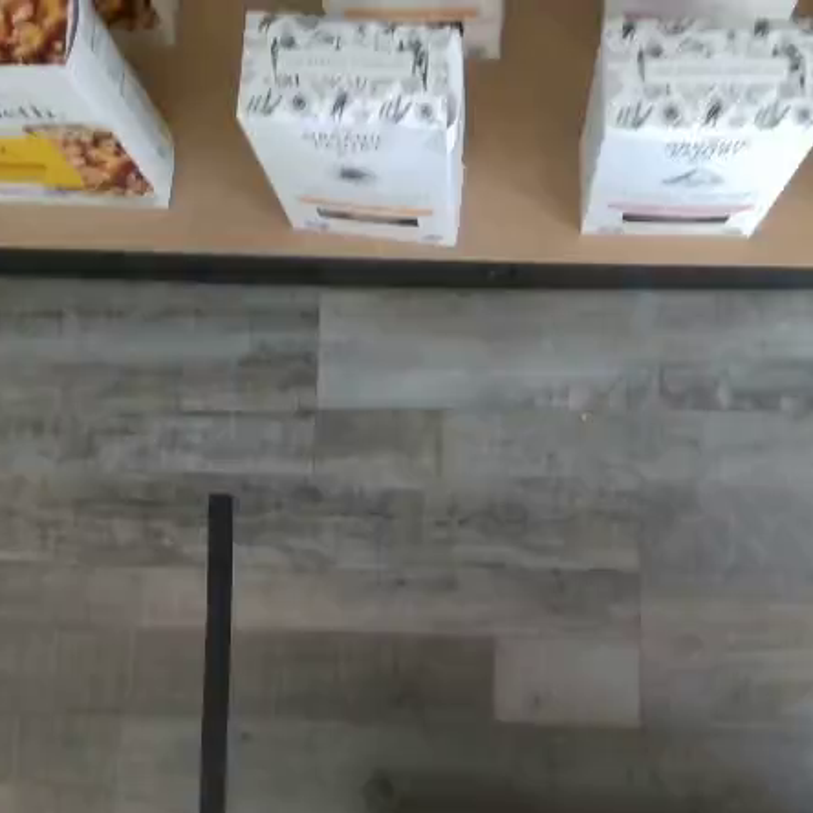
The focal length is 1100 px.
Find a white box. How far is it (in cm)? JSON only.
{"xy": [350, 105], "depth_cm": 61.4}
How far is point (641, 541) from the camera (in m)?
0.82
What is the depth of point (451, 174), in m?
0.67
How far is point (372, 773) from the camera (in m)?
0.81
